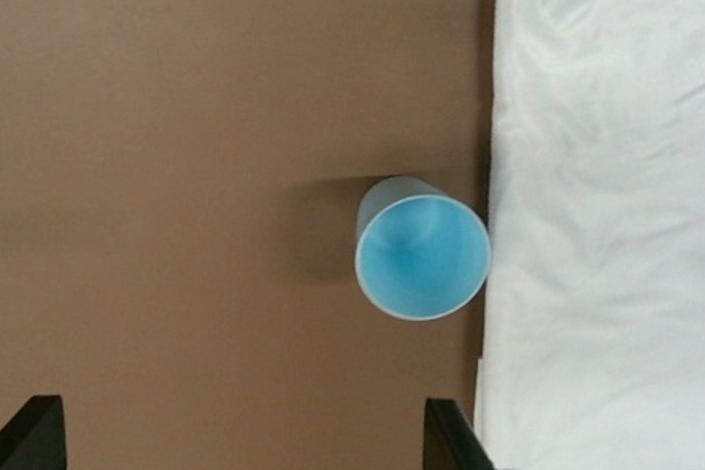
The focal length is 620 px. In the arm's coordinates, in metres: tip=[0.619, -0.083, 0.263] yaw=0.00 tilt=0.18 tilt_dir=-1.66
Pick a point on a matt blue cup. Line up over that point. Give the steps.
Matt blue cup: at (421, 242)
Spot straight below the gripper: (273, 192)
Error right in the picture ~ 0.102 m
Error up in the picture ~ -0.035 m
Picture right, in the arm's axes = (cos(yaw), sin(yaw)) = (cos(0.00), sin(0.00)) = (1.000, 0.000)
Picture up, in the arm's axes = (-sin(yaw), cos(yaw)) = (0.000, 1.000)
Move = error right * picture right + error up * picture up = 0.102 * (1.000, 0.000) + (-0.035) * (0.000, 1.000) = (0.102, -0.035) m
New position = tip + move = (0.619, -0.083) + (0.102, -0.035) = (0.721, -0.118) m
Distance to move = sqrt(0.102**2 + (-0.035)**2) = 0.108 m
Already lined up (within 0.02 m)? 0.108 >= 0.02, so no
